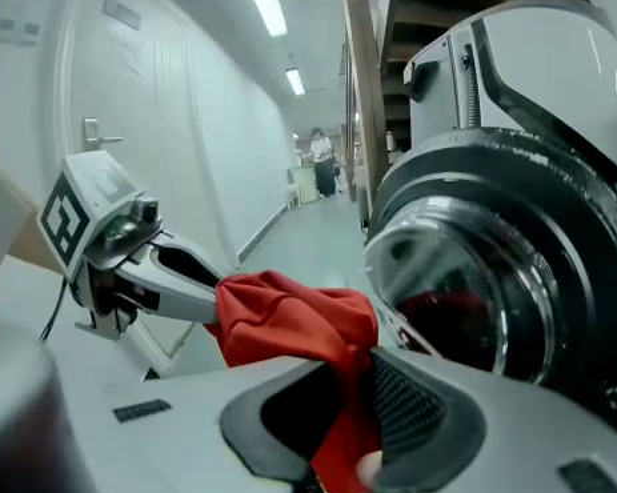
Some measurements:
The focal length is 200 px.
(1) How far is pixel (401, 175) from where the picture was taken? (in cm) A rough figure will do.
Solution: ~26 cm
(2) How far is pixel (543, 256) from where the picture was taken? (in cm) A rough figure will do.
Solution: ~10 cm
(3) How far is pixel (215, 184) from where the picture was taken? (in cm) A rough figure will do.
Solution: ~162 cm
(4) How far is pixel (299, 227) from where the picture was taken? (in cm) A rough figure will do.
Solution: ~260 cm
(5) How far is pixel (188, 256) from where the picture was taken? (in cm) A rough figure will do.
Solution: ~21 cm
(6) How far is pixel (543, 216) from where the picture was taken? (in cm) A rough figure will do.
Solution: ~9 cm
